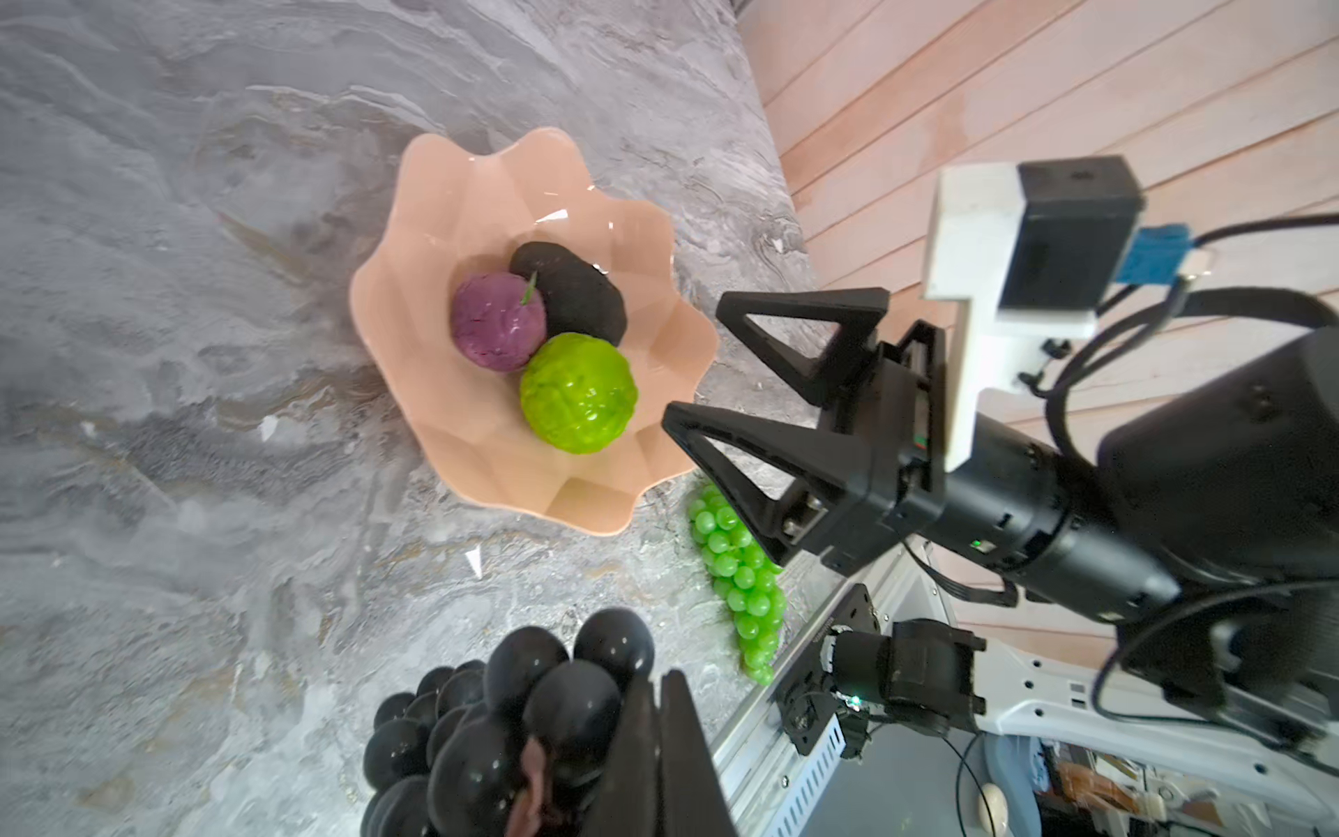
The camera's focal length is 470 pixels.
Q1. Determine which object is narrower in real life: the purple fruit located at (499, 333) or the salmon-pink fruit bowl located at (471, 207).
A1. purple fruit

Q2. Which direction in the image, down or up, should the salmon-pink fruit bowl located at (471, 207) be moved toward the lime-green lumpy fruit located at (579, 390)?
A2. down

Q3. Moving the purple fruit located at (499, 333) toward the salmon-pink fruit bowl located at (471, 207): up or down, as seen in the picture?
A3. up

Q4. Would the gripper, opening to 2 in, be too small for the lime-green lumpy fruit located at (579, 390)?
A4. yes

